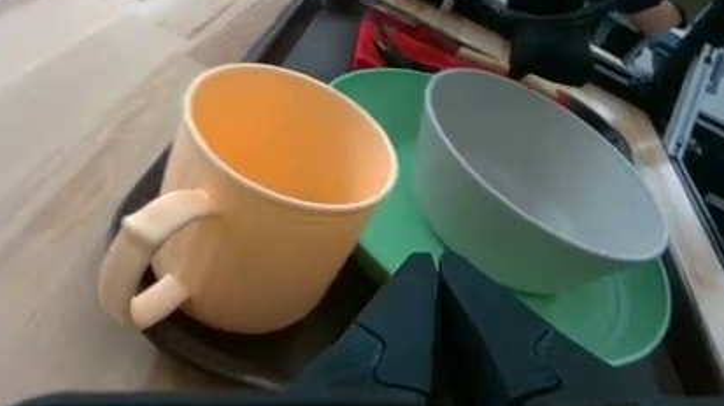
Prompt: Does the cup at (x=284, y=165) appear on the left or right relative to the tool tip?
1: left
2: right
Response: 1

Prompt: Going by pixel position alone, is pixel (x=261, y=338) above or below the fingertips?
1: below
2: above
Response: 1

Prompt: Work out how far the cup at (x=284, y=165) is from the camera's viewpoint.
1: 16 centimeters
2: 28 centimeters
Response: 2

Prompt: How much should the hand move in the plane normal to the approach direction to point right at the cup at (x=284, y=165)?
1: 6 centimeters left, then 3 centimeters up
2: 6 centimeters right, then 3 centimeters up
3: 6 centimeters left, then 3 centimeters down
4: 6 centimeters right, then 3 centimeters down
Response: 3

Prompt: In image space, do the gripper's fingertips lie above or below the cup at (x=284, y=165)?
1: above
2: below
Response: 2

